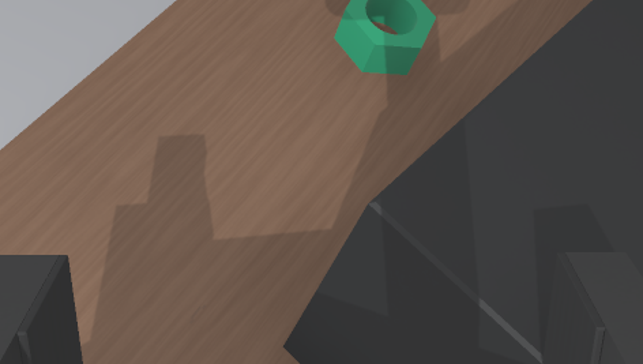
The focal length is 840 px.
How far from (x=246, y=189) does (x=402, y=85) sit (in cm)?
6.5

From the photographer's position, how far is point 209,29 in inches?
10.00

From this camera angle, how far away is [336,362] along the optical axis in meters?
0.192

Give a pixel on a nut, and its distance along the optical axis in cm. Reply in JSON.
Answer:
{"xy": [391, 14], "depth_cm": 26.9}

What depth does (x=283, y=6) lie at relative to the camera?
26.6 centimetres

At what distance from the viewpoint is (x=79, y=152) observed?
0.729 feet

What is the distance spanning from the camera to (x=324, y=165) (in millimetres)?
239

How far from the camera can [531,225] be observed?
153mm

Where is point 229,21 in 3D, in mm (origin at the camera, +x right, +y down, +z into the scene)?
(-28, -49, 258)

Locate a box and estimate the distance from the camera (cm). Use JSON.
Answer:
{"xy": [534, 186], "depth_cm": 15.8}

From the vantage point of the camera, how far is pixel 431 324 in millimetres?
156

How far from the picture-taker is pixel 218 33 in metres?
0.254

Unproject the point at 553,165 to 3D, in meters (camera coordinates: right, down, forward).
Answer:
(0.045, -0.003, 0.162)
